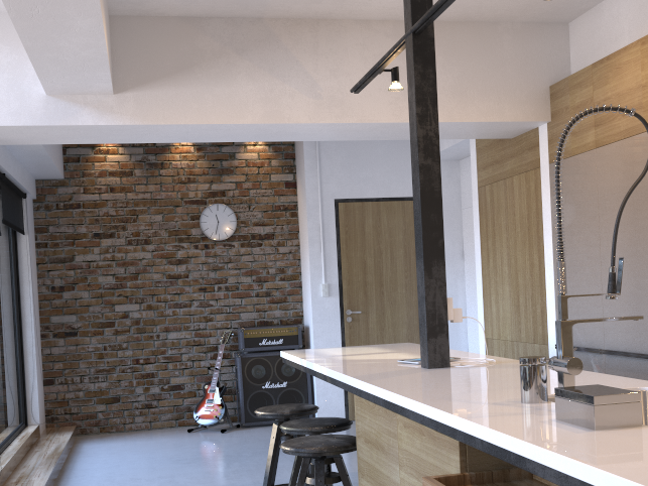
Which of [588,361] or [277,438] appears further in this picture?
[588,361]

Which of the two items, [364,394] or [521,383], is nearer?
[521,383]

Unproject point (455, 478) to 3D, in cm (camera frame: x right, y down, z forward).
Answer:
(35, 62, 233)

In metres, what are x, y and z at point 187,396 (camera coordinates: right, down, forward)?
(-1.32, 1.50, 8.64)

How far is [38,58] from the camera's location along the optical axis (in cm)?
434

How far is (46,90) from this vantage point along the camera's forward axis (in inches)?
196

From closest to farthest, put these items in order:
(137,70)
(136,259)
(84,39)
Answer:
(84,39) → (137,70) → (136,259)

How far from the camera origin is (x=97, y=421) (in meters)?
8.46

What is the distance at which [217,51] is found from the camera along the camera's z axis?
17.3 ft

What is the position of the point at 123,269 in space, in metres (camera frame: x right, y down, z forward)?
(-1.92, 0.26, 8.60)

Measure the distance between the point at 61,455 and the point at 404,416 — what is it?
15.6 ft

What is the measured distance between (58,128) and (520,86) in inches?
110

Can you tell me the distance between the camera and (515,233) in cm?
624

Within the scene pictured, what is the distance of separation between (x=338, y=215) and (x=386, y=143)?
85 cm

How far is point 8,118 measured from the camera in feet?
16.5

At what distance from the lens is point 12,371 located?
743 cm

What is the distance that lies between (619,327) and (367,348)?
1.43 m

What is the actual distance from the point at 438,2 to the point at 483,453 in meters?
1.82

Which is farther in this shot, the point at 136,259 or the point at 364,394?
the point at 136,259

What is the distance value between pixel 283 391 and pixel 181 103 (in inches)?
156

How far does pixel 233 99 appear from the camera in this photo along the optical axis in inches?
208

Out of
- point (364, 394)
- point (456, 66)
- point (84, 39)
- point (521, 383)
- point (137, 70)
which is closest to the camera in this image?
point (521, 383)

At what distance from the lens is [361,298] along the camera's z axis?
855cm
